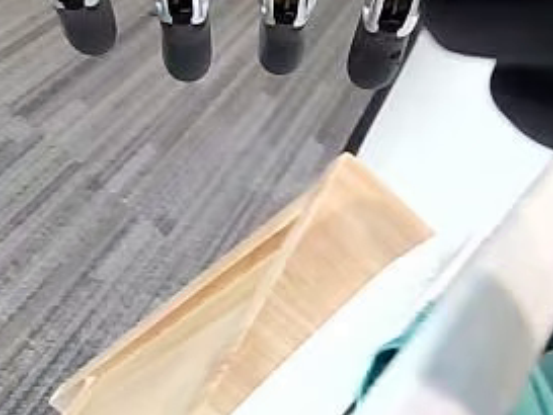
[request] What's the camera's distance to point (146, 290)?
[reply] 69.3 centimeters
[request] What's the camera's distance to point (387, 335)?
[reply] 12.7 centimeters
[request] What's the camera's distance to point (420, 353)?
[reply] 9.7 centimeters
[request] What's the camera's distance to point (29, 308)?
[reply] 61.4 centimeters
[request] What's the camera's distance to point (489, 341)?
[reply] 10.0 centimeters
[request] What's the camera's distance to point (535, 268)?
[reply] 11.2 centimeters
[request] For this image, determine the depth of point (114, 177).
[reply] 73.2 centimeters
